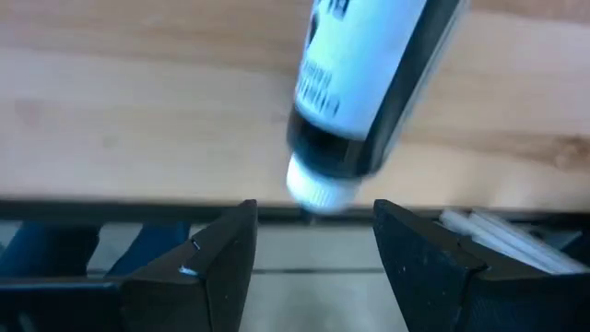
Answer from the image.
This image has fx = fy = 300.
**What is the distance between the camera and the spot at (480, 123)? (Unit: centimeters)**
About 12.1 cm

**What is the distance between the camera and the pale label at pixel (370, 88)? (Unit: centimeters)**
About 6.7 cm

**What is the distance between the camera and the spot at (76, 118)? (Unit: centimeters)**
About 10.6 cm

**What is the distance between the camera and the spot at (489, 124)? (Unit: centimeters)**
About 12.2 cm

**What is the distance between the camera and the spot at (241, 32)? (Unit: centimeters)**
About 9.0 cm

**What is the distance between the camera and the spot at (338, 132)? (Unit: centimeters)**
About 7.6 cm

